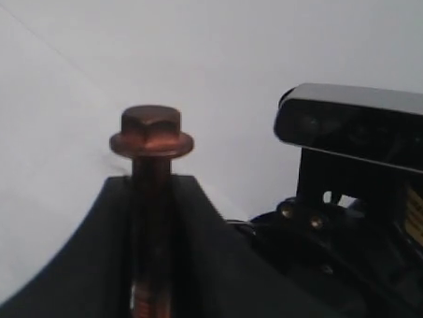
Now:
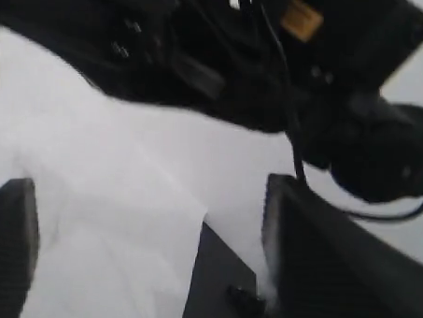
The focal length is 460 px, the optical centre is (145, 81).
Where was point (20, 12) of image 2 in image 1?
moved
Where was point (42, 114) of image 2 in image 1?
[77, 143]
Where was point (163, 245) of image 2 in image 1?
hidden
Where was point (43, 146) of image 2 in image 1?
[82, 180]
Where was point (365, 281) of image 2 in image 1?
on the gripper
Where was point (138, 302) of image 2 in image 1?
out of view
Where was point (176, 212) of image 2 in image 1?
hidden
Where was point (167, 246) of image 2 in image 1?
hidden
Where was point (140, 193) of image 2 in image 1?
hidden
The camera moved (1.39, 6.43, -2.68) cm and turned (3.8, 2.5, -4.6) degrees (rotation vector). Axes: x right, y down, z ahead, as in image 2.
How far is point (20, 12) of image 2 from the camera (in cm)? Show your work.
In image 1: it moved, so can't triangulate
Depth by eye ≈ 22.2 cm
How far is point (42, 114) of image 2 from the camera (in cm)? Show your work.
In image 1: (77, 143)
Lens distortion: small
Corrected for the turn = (77, 143) rotated by (-3.8, -2.5, 4.6) degrees = (49, 168)
Shift in y = 168 − 114 = 54 px
Pixels from centre = 168 − 81 = 87 px
Depth = (focal length × move down − pixels from centre × move ahead) ÷ shift = (460 × 6.43 − 87 × (-2.68)) ÷ 54 = (2957.8 − (-233.16)) ÷ 54 = 3190.96 ÷ 54 = 59.1 cm
